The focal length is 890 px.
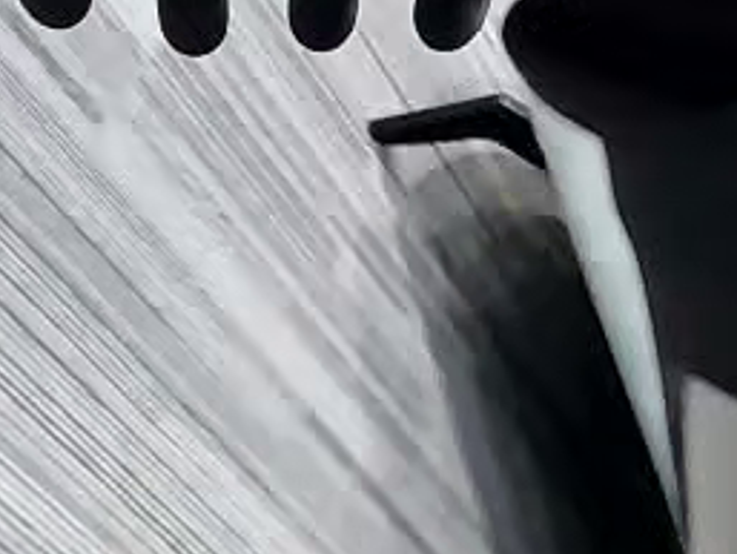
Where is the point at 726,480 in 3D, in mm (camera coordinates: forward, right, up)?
(80, 29, -16)

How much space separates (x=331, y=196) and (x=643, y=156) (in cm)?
60.7

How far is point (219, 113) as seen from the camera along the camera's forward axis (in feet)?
1.889

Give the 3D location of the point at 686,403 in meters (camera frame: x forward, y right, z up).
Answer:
(0.081, 0.026, -0.010)

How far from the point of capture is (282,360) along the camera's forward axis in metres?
0.573

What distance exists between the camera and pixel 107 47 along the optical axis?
0.498 m

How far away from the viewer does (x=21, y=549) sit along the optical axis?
389mm

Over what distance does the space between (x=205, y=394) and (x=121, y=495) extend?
0.082 m

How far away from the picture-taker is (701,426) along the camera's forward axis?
80 millimetres

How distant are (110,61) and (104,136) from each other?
1.97 inches

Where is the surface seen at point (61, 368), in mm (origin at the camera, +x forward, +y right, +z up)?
(423, -149, -45)

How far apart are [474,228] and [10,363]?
542 mm

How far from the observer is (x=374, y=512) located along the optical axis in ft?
2.035

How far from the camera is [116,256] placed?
46.7 centimetres

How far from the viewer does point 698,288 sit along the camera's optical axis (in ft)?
0.236

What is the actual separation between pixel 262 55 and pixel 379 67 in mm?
175

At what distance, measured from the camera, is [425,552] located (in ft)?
2.180
